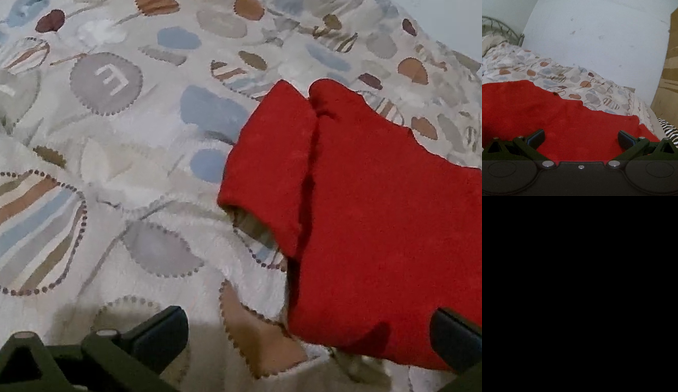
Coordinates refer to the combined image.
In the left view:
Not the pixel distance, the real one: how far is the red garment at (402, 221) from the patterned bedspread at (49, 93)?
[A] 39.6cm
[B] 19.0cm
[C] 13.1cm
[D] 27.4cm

D

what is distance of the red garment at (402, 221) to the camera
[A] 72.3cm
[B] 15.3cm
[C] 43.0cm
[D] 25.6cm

D

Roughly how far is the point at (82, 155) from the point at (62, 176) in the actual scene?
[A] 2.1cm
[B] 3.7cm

A

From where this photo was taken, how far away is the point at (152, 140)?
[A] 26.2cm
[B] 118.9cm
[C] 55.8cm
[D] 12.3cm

A

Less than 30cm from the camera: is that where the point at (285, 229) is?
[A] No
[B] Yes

B

